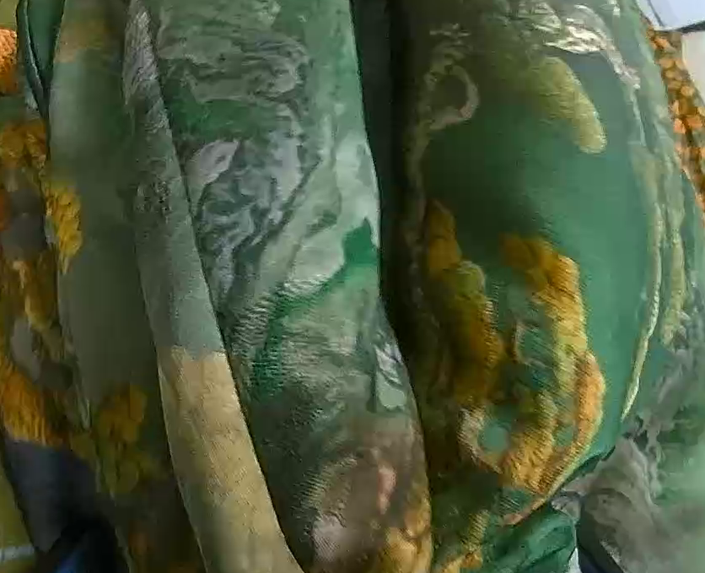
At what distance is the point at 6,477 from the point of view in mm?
95

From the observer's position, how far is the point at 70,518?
0.094 metres

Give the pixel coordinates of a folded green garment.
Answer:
(298,227)

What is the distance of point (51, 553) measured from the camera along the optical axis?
0.271ft

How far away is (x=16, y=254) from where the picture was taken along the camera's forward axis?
10.1 centimetres

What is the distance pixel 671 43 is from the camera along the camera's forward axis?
5.210 feet

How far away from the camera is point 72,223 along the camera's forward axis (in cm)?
9.2

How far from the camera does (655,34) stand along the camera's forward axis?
1.375m

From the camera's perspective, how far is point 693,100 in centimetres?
125.9

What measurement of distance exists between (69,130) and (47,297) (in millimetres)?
36

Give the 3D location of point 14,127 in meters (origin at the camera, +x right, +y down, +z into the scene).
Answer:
(-0.082, -0.044, 0.107)

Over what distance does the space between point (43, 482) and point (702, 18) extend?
2682 millimetres

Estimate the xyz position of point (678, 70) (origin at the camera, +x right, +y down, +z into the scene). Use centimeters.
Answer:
(99.2, -71.3, 128.9)
